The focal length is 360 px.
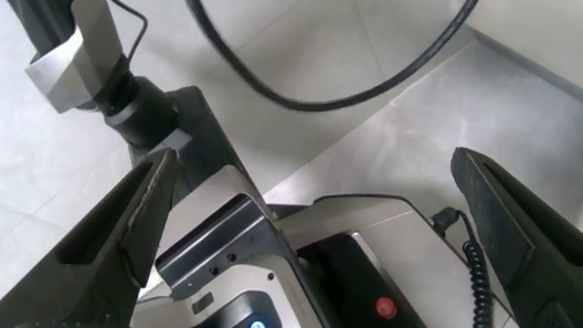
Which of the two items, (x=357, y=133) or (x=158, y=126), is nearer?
(x=158, y=126)

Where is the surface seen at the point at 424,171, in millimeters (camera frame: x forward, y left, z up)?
(803, -294, -17)

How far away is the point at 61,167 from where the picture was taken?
0.681m

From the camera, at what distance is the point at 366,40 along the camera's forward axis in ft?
2.574

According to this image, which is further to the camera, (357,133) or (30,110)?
(357,133)

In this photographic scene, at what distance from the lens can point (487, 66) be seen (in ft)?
2.798

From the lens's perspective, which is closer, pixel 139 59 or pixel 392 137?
pixel 139 59

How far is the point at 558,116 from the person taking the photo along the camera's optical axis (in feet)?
2.377

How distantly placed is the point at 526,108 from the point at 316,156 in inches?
19.21

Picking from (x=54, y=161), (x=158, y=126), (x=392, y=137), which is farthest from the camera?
(x=392, y=137)

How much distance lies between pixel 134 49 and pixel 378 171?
1.882 feet

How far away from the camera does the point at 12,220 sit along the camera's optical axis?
0.721 metres

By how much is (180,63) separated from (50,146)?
275mm

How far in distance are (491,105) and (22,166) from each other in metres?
0.953

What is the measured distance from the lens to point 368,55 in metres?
0.814

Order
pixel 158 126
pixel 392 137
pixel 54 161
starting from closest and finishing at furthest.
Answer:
pixel 158 126, pixel 54 161, pixel 392 137

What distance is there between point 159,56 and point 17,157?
1.009 feet

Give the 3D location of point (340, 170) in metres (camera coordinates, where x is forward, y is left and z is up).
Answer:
(0.913, -0.123, -0.017)

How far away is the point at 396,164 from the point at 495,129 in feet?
0.707

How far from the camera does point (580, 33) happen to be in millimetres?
559

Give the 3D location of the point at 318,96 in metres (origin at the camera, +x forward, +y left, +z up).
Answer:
(0.853, -0.063, 0.158)

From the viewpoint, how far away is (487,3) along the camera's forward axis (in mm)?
708

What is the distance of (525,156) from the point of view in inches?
28.32
